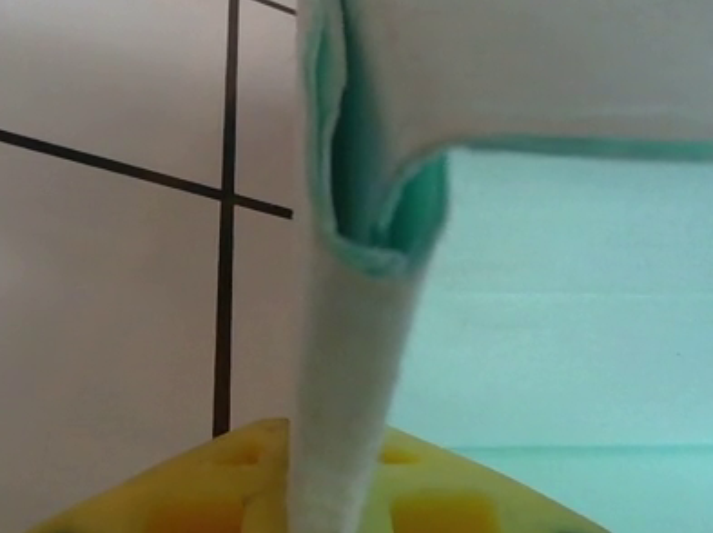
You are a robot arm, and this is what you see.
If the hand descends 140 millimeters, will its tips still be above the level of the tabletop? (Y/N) N
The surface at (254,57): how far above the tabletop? about 0 millimeters
